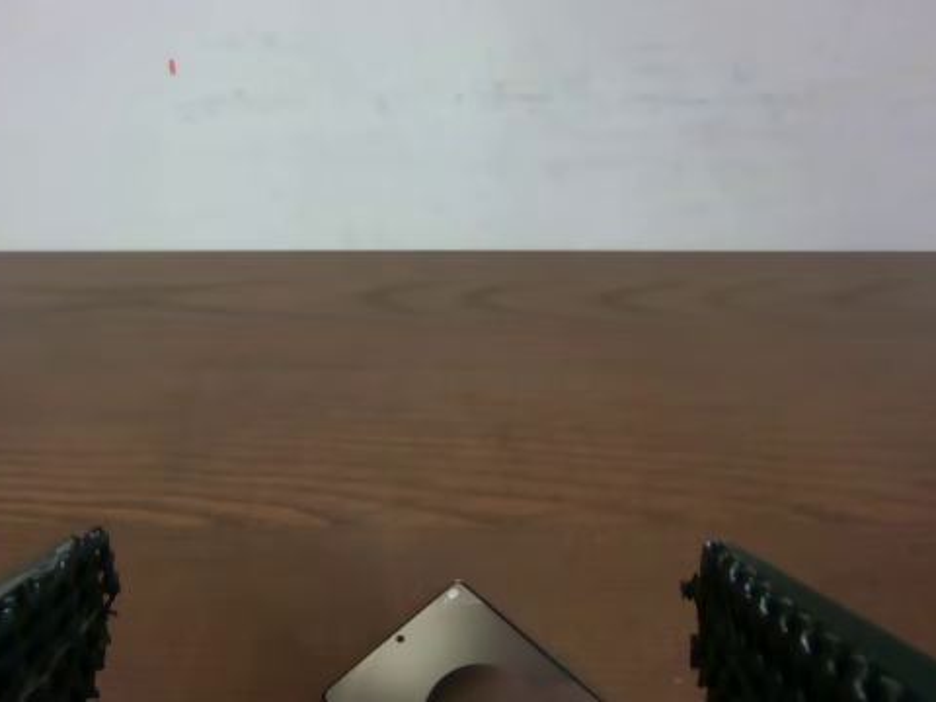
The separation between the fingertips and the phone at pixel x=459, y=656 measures 17.7 centimeters.
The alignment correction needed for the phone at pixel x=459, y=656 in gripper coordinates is 1.6 centimeters to the right and 14.5 centimeters down.
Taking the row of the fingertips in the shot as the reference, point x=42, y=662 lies below it.
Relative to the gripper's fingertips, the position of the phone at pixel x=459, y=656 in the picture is lower.
